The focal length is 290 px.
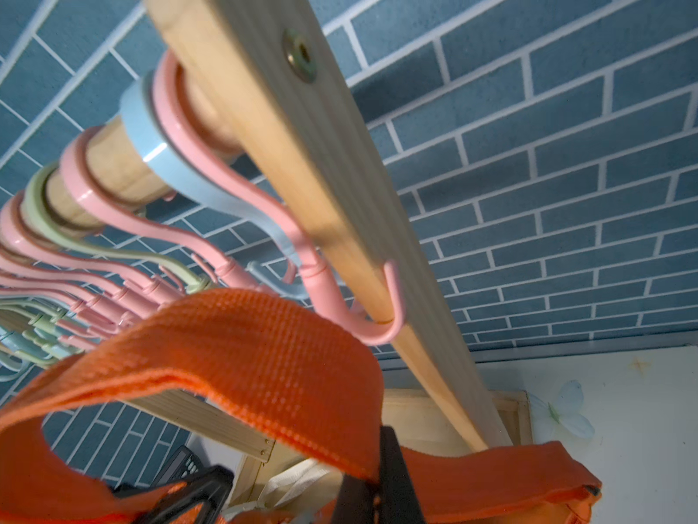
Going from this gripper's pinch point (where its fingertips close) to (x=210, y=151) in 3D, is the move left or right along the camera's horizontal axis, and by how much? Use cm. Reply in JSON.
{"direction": "left", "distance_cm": 4.9}

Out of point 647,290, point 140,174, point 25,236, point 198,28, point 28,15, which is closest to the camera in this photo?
point 198,28

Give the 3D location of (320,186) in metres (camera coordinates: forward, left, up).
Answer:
(0.085, 0.008, 0.020)

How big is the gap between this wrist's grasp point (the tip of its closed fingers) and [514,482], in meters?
0.052

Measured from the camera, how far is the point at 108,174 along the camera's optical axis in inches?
4.59

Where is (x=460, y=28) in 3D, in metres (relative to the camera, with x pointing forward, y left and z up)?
(0.239, -0.092, 0.177)

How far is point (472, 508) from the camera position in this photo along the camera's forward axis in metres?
0.071

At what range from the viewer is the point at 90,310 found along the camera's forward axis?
27.6cm

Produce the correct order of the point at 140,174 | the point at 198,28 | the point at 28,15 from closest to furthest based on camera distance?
the point at 198,28 < the point at 140,174 < the point at 28,15

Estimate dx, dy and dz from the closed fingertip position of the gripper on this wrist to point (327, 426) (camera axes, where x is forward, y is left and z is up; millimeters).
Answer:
(-22, 12, 16)

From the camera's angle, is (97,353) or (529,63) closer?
(97,353)

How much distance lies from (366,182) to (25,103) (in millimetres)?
482

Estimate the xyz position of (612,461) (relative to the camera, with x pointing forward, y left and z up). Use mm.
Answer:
(376, -368, -260)

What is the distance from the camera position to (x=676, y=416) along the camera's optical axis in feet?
1.209

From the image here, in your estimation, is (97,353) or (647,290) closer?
(97,353)

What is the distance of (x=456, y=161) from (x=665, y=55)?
0.171 meters

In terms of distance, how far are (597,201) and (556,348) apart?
302 millimetres

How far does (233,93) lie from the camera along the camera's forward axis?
0.073 meters

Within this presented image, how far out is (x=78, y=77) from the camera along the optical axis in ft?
1.095

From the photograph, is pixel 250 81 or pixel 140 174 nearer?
pixel 250 81

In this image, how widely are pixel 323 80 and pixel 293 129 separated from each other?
0.026m

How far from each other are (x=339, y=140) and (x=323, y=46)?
0.029 m

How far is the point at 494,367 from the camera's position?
53.3cm

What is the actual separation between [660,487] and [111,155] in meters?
0.614

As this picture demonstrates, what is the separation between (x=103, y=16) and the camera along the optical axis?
286mm

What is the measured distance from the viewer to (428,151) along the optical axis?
0.312 metres

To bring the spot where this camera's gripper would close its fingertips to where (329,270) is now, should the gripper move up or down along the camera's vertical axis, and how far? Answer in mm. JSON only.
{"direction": "up", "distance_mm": 51}
